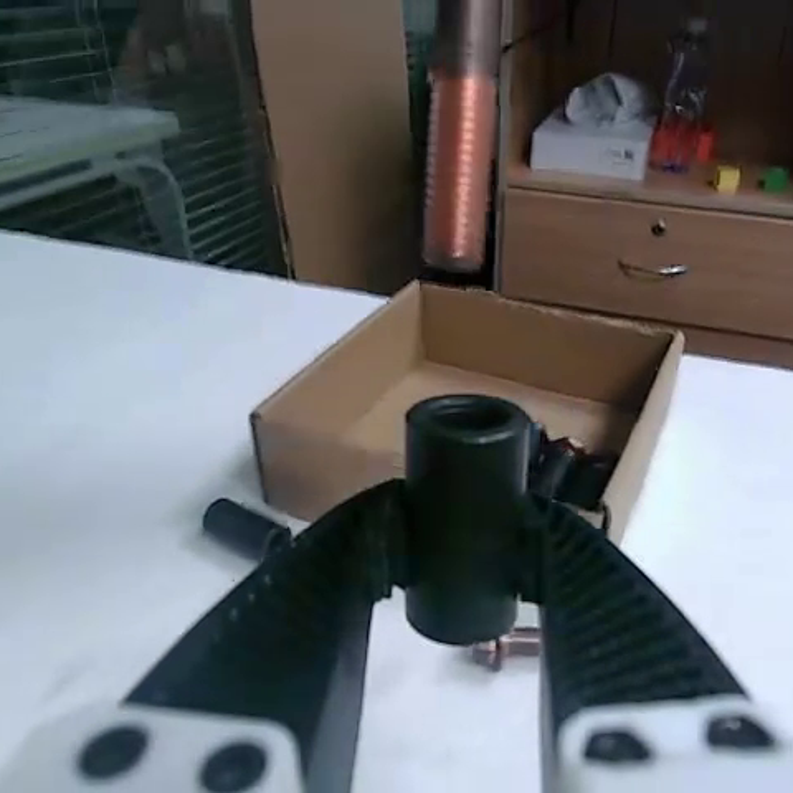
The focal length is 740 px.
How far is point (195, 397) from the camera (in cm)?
38.7
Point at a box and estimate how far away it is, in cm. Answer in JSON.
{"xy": [326, 415], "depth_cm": 36.7}
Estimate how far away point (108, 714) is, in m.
0.076
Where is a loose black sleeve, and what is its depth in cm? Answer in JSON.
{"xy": [245, 526], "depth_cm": 29.4}
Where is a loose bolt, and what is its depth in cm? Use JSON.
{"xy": [506, 653], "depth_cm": 26.3}
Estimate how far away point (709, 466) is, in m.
0.362
